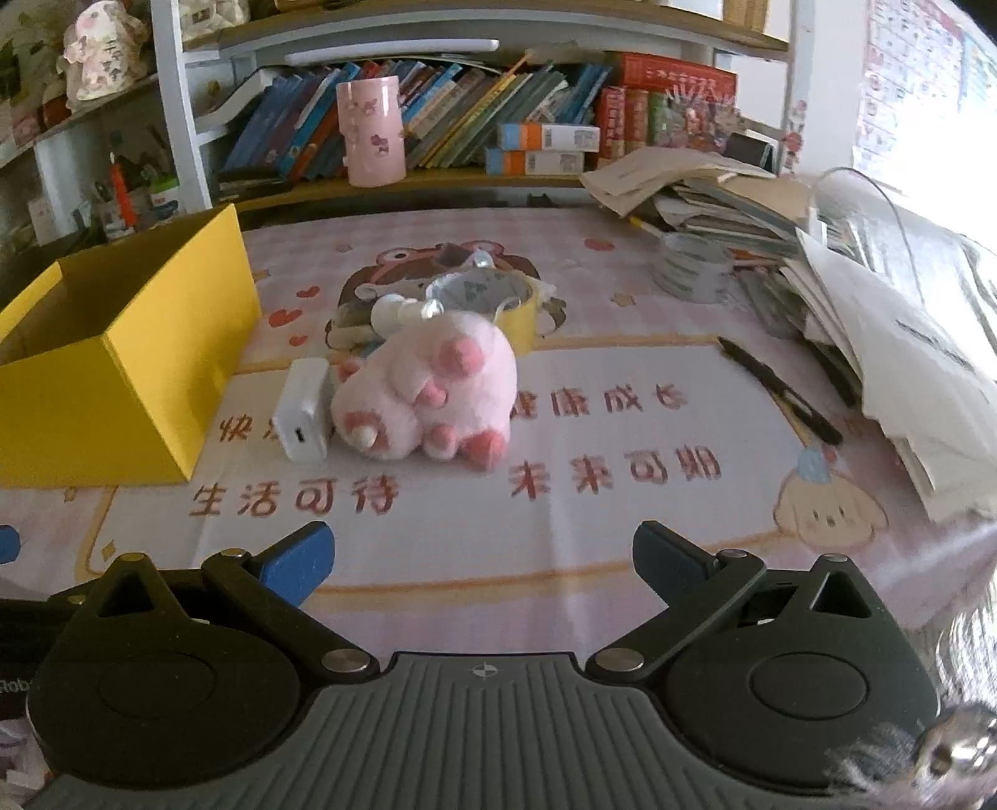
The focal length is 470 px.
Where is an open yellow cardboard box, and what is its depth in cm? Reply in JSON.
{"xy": [118, 367], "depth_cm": 19.1}
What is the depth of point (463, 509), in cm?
24.8
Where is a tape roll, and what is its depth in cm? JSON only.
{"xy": [691, 271], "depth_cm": 39.8}
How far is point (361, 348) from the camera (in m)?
0.355
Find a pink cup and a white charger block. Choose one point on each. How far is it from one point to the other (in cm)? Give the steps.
Pink cup: at (371, 131), depth ≈ 53.4 cm
White charger block: at (305, 411), depth ≈ 24.8 cm
Gap in the image plane ≈ 38.4 cm
Depth gap = 53.4 - 24.8 = 28.6 cm
Straight-line distance = √(gap in the image plane² + depth gap²) = √(38.4² + 28.6²) = 47.9 cm
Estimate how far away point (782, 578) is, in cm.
7.2
